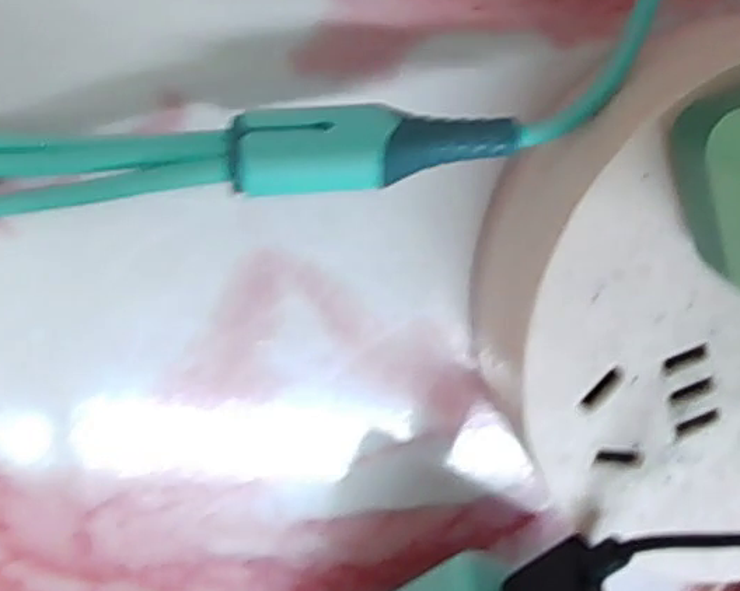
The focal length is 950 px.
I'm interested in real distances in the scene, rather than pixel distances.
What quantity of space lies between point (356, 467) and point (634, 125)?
3.16 inches

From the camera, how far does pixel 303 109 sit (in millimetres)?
137

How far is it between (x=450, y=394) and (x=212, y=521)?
0.164ft

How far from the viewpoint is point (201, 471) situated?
0.540ft

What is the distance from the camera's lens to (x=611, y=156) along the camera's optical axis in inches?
5.01

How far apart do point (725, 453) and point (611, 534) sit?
2.4 centimetres

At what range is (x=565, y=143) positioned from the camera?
0.141 metres

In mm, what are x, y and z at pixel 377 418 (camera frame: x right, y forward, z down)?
(1, 168, 22)

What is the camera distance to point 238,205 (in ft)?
0.485

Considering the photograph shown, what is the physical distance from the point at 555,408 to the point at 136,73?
0.264 ft

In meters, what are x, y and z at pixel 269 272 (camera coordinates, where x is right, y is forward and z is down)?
(-0.016, 0.153, -0.004)

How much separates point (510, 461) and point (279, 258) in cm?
6.1

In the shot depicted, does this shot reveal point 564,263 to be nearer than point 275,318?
Yes

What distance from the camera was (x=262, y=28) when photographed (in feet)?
0.453

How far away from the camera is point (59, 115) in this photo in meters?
0.137

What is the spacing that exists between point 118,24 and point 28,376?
59mm

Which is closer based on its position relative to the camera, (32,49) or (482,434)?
(32,49)

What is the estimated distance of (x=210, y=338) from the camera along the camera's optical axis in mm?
156

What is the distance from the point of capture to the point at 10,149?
13.6 centimetres

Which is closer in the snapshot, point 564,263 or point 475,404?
point 564,263

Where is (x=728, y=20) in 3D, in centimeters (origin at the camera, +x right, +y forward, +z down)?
(5.9, 14.6, -4.6)
